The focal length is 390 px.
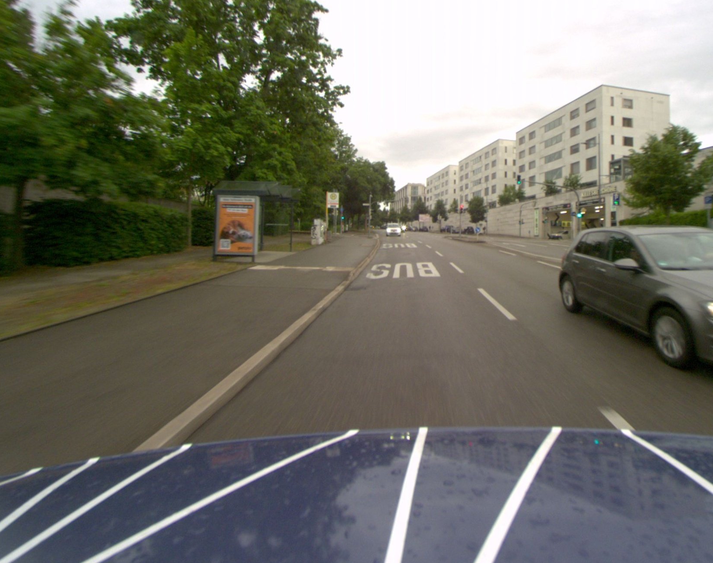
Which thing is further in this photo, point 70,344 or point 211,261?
point 211,261

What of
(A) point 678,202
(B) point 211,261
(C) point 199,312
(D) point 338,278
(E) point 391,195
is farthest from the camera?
(E) point 391,195

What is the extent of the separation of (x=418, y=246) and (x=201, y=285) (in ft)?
57.8

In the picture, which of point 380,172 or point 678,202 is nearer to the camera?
point 678,202

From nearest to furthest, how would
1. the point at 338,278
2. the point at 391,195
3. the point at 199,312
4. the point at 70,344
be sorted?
the point at 70,344 → the point at 199,312 → the point at 338,278 → the point at 391,195

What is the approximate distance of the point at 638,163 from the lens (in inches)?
877

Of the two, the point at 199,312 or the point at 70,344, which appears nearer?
the point at 70,344

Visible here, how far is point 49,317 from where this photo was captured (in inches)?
293

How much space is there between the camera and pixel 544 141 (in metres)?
65.4

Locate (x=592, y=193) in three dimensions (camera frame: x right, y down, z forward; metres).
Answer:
(31.40, -11.40, 46.77)

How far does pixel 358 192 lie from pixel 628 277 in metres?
64.5

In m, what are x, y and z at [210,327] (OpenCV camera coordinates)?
(-2.19, 0.67, 6.85)

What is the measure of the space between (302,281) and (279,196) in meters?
5.69

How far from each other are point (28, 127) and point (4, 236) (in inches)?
123

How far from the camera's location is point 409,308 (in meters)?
8.01

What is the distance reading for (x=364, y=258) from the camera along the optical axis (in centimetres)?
1694

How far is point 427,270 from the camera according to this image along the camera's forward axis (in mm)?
13816

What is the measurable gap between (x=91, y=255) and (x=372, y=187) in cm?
5396

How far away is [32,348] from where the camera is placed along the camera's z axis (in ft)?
19.6

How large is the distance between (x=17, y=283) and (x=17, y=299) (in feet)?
6.55

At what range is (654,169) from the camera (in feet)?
69.2

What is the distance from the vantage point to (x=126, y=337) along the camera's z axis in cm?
642

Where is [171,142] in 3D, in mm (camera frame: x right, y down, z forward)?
(-7039, -5522, 16369)
